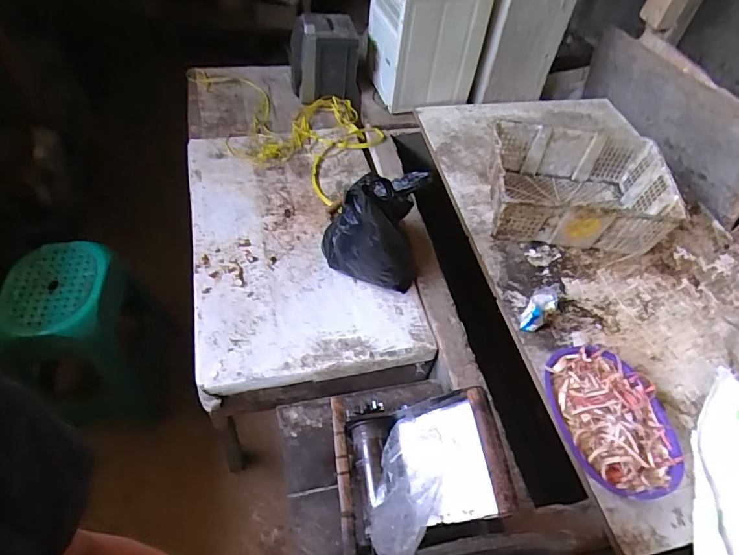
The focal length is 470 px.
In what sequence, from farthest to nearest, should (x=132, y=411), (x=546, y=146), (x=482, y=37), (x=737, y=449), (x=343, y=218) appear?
1. (x=132, y=411)
2. (x=482, y=37)
3. (x=546, y=146)
4. (x=343, y=218)
5. (x=737, y=449)

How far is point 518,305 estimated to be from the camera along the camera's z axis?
3.850 ft

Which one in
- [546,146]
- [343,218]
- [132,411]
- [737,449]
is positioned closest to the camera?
[737,449]

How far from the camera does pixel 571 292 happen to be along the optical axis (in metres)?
1.208

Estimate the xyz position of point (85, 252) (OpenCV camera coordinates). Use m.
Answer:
(-0.756, -0.066, 1.258)

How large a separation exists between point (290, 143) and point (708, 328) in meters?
1.285

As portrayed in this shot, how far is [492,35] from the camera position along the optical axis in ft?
5.118

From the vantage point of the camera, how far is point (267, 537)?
4.421ft

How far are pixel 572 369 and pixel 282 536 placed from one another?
93.6cm

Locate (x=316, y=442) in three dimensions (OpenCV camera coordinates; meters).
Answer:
(-0.104, 0.325, 0.932)

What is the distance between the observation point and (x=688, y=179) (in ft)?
5.139

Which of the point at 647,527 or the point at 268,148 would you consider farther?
the point at 268,148

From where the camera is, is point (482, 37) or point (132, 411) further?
point (132, 411)

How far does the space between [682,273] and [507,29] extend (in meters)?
0.941

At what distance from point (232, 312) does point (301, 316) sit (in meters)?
0.160

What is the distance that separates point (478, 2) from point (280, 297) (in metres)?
1.159

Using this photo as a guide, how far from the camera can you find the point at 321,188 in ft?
4.812

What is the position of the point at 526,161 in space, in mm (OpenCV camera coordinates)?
(486, -358, 1463)

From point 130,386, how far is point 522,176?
1582mm

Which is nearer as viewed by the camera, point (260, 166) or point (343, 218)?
point (343, 218)

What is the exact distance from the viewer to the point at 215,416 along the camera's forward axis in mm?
1145

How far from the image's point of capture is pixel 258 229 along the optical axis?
1.301m

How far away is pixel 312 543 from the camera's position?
81.6cm
